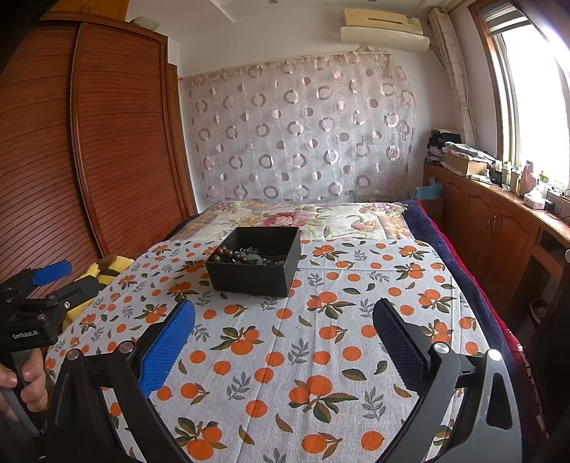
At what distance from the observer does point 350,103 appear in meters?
1.682

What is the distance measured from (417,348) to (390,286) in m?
0.270

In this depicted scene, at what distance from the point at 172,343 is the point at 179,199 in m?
1.461

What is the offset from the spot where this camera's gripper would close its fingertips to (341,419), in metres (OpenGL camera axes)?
(0.052, -0.129, -0.018)

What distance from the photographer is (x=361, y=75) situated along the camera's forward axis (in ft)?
4.999

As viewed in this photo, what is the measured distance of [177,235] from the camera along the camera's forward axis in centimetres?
108.5

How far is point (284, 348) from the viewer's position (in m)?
0.236

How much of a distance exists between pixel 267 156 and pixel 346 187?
2.749ft

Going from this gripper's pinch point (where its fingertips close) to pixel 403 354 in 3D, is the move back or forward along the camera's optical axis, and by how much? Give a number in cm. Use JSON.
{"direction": "back", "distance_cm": 6.0}

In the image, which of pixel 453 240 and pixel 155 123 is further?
pixel 453 240

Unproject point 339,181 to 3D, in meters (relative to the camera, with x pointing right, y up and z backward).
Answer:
(0.545, 0.580, -2.064)

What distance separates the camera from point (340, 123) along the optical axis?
5.897 ft

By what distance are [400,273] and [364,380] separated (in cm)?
20.5

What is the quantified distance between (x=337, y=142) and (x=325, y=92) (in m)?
0.515

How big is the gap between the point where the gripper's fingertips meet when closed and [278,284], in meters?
0.178

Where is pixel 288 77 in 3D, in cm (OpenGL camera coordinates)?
(4.2, 154.6, -166.0)

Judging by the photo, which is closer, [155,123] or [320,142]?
[155,123]

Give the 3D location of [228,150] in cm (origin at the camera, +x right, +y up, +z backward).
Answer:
(-57.5, 92.3, -208.5)

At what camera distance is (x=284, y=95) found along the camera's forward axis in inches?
69.18

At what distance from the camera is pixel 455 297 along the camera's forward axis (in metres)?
0.249

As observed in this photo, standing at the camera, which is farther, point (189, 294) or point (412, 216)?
point (412, 216)

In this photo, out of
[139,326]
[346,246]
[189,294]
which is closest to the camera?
[139,326]

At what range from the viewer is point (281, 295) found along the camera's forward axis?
1.034 feet

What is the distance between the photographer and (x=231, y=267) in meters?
0.309

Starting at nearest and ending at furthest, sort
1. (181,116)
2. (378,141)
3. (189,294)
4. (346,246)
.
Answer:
(189,294) → (346,246) → (378,141) → (181,116)

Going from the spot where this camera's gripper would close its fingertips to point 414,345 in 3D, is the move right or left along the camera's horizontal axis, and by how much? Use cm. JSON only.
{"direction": "right", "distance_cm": 4.7}

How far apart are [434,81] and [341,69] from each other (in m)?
0.980
